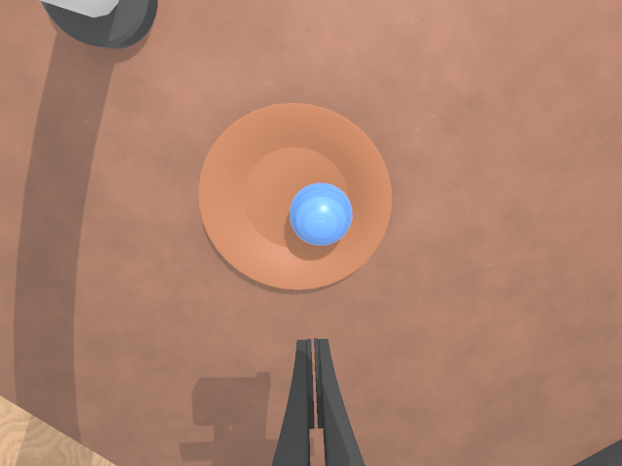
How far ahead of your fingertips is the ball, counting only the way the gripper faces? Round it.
16 cm
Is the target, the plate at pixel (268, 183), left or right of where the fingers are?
left
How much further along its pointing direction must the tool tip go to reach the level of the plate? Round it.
22 cm
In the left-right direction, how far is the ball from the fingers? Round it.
1 cm to the right
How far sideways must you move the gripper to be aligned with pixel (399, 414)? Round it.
12 cm to the right
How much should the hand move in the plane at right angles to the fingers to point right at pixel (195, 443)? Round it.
15 cm to the left, 34 cm down
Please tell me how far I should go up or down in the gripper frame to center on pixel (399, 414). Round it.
28 cm down
